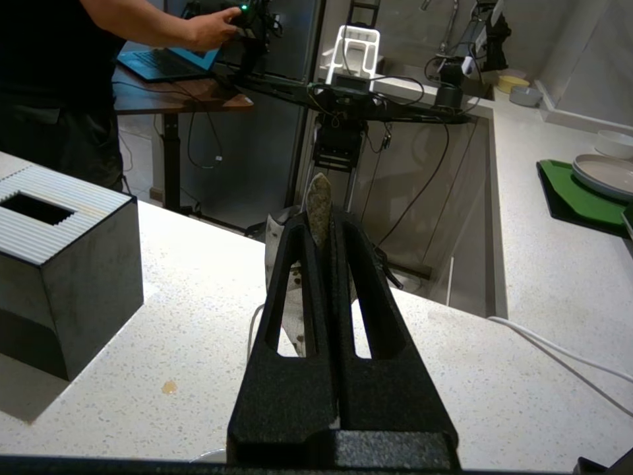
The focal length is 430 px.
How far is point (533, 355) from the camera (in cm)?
53.2
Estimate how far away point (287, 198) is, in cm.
178.4
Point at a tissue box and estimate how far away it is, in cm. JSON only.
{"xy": [31, 245], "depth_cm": 36.4}
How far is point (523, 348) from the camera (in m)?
0.54
